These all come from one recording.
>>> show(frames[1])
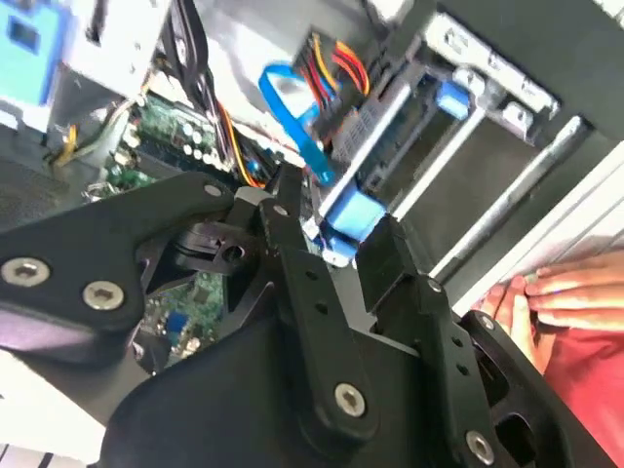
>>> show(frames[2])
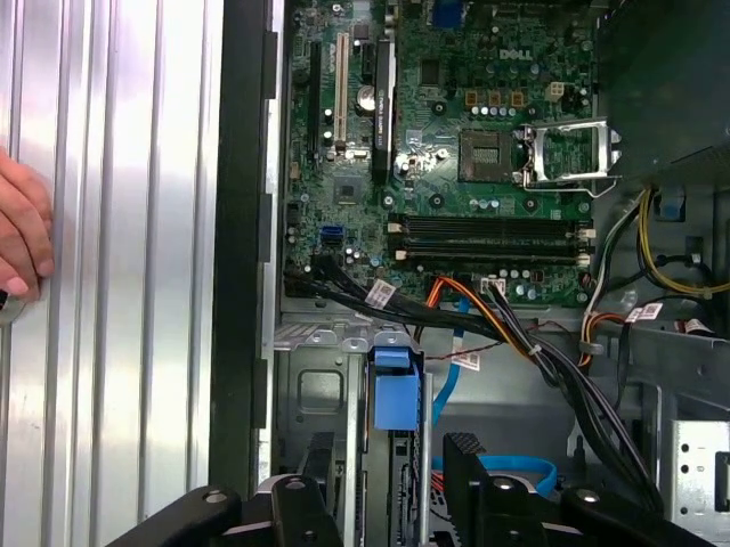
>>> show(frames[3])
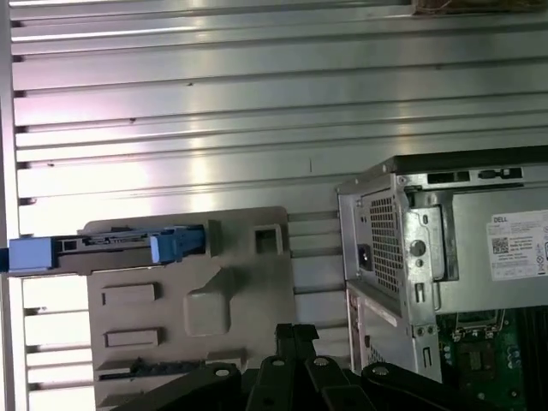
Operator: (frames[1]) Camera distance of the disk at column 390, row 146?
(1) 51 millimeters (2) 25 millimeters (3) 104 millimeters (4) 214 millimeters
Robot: 4
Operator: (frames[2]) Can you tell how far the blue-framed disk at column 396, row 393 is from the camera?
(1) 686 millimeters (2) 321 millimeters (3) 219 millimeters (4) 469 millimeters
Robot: 3
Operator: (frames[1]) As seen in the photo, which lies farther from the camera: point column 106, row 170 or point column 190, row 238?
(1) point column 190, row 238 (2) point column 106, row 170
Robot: 2
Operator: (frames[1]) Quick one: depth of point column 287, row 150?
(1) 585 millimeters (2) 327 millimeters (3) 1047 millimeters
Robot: 2
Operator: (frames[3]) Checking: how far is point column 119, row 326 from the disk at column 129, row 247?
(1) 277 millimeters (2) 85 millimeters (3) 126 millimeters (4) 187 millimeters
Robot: 4
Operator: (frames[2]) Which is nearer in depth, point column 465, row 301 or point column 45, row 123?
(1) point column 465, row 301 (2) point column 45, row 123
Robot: 1
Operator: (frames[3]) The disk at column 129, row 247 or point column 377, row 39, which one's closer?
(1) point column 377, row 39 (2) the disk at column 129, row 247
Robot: 2
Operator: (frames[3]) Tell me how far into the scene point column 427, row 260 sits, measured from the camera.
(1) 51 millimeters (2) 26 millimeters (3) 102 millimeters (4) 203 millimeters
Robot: 4
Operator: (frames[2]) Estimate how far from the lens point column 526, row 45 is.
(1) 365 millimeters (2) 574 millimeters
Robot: 1
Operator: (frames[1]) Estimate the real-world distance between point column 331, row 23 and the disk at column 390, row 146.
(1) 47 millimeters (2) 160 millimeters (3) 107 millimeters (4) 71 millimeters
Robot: 2
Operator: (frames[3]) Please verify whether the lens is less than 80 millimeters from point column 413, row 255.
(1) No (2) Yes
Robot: 1
